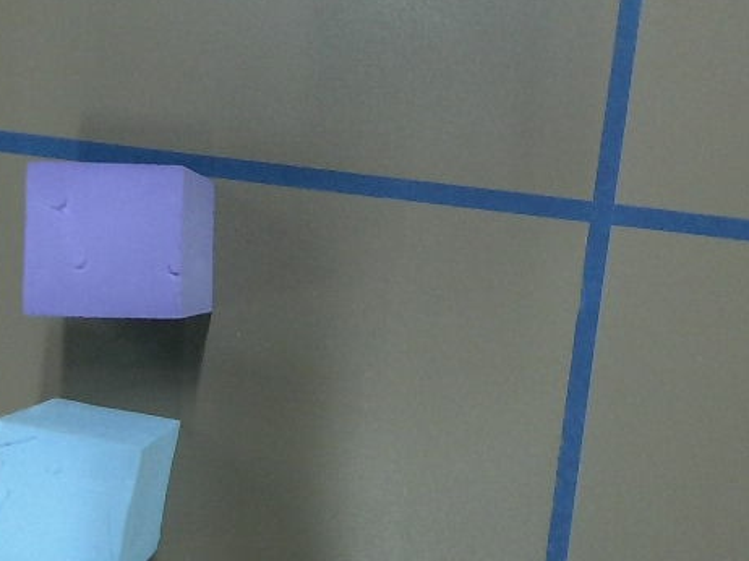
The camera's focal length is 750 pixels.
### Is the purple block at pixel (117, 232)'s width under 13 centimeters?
yes

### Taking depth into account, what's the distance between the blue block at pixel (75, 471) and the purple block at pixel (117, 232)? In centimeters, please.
9.4 centimeters

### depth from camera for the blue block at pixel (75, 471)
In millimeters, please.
289 millimeters

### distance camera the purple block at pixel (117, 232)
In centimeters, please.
28.9 centimeters

